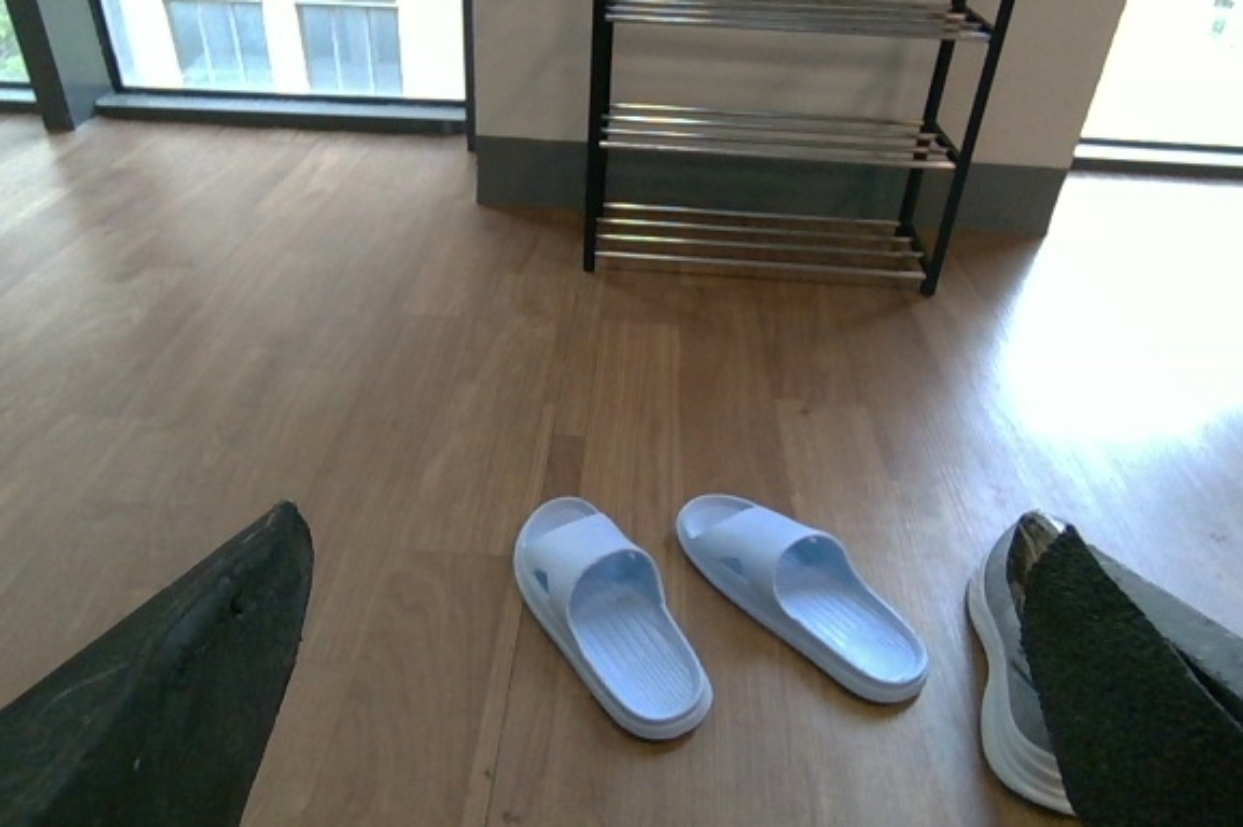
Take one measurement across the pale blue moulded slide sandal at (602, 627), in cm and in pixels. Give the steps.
Actual size: about 9.9 cm
Opposite edges: (564, 656), (659, 585)
Apparent size = sqrt((659 - 564)^2 + (656 - 585)^2) = 119 px
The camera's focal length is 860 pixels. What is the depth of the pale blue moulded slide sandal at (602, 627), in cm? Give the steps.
Depth = focal length * actual size / apparent size = 860 * 9.9 / 119 = 71.5 cm
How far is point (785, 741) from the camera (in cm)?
63.2
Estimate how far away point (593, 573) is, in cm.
70.3
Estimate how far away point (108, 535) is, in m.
0.788
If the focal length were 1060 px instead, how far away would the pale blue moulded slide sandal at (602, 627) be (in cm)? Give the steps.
Depth = focal length * actual size / apparent size = 1060 * 9.9 / 119 = 88.2 cm
